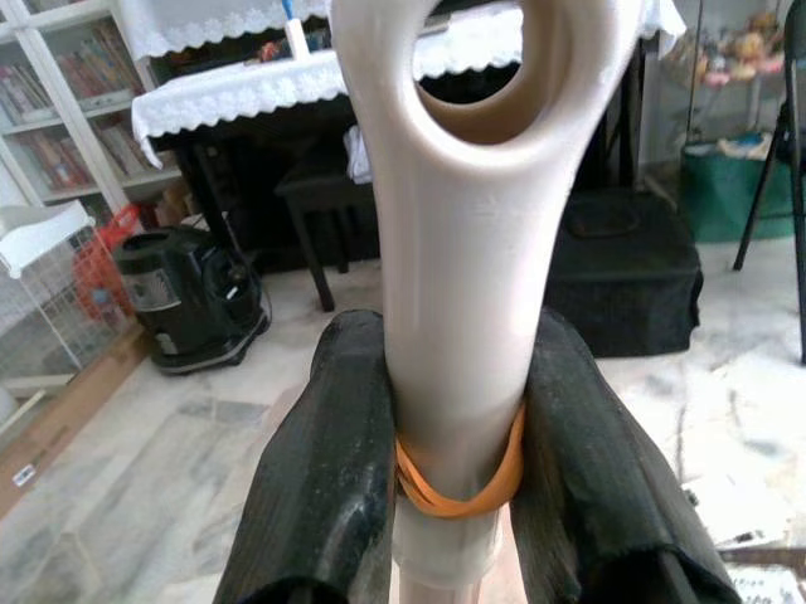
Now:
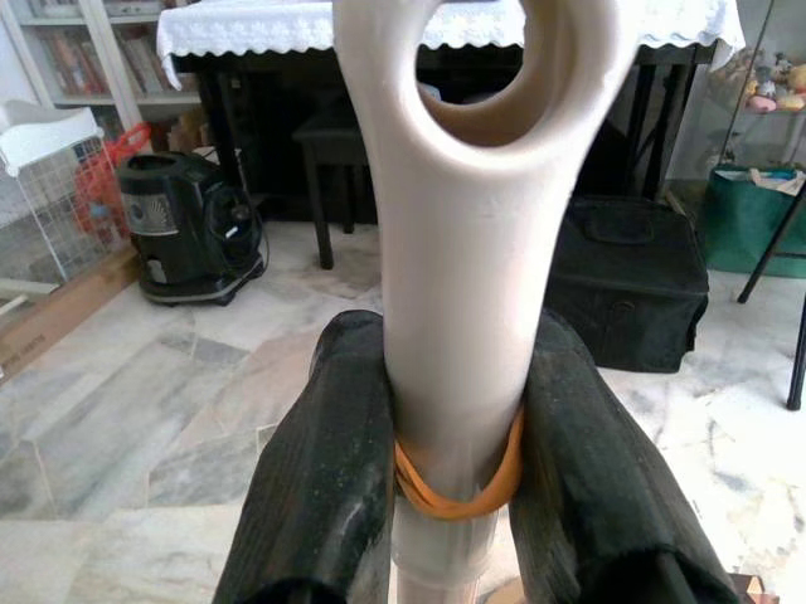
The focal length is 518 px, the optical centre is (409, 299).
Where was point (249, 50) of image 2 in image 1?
[221, 120]
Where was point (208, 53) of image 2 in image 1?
[182, 129]
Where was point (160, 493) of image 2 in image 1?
[206, 561]
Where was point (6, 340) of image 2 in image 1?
[33, 437]
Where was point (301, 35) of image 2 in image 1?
[267, 97]
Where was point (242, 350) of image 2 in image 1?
[261, 405]
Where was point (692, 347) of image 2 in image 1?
[697, 323]
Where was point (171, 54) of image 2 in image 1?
[148, 136]
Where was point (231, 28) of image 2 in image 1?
[200, 102]
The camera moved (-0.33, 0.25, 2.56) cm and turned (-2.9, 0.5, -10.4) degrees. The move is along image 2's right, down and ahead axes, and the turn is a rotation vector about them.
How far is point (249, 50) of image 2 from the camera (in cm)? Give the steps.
In image 1: (221, 120)
Lens distortion: small
Without the rotation = (221, 120) rotated by (2.9, -0.5, 10.4) degrees = (251, 57)
Shift in y = 57 - 50 = 7 px, too small to triangulate
Depth: about 134.4 cm
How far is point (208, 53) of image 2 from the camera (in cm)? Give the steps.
In image 1: (182, 129)
Lens distortion: small
Without the rotation = (182, 129) rotated by (2.9, -0.5, 10.4) degrees = (210, 59)
Shift in y = 59 - 53 = 6 px, too small to triangulate
Depth: about 136.7 cm
